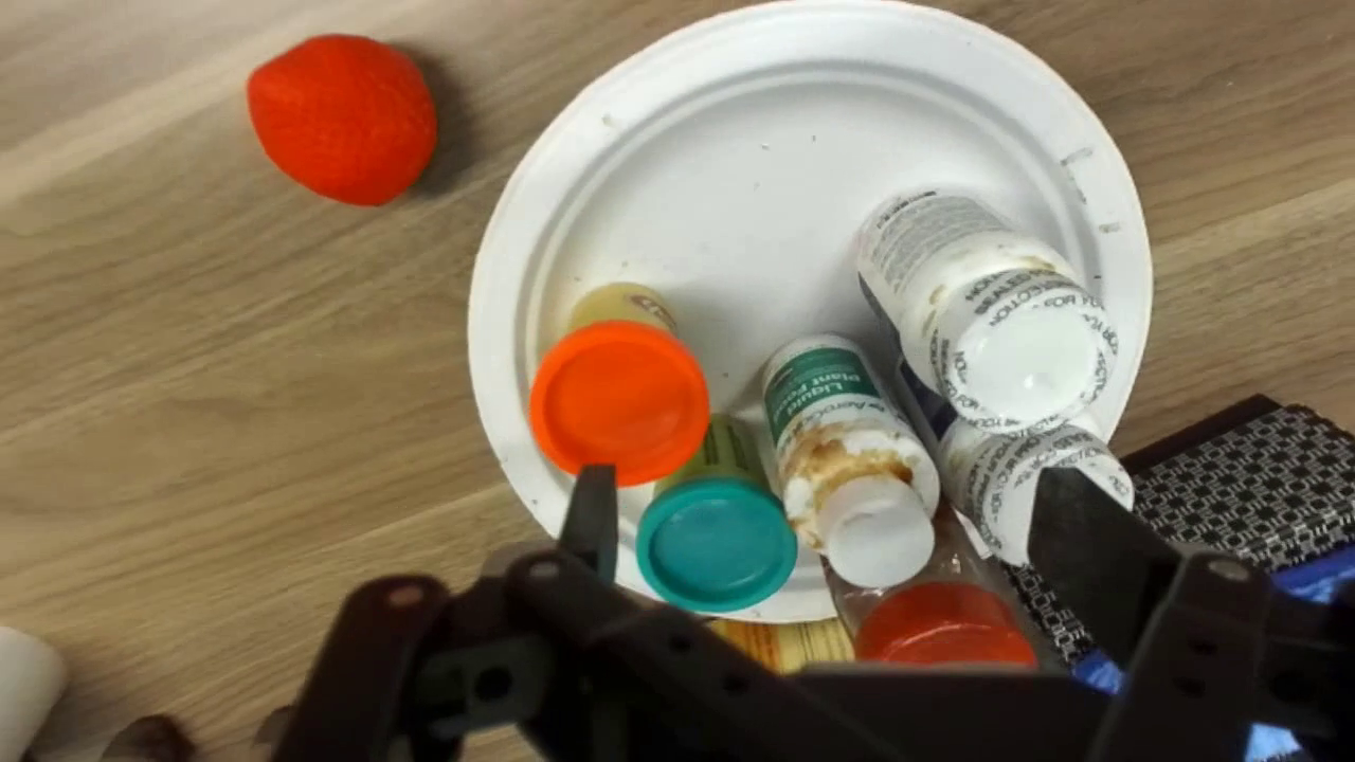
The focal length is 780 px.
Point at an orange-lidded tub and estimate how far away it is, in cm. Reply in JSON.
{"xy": [619, 403], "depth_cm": 21.7}
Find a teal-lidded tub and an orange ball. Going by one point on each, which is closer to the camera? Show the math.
Teal-lidded tub: pixel (718, 545), depth ≈ 23.6 cm
Orange ball: pixel (343, 119), depth ≈ 19.1 cm
Depths: 19.1 < 23.6
Closer: orange ball
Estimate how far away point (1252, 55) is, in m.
0.231
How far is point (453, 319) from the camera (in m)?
0.263
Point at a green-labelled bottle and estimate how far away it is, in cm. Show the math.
Pixel: (836, 424)
Edge pixels: (784, 504), (907, 423)
Span in the image = √((907 - 784)² + (504 - 423)²) = 147 px
True span ≈ 4.0 cm
Depth = focal length · true span / span in the image = 780 · 4.0 / 147 = 21.2 cm
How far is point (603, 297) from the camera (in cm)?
24.2
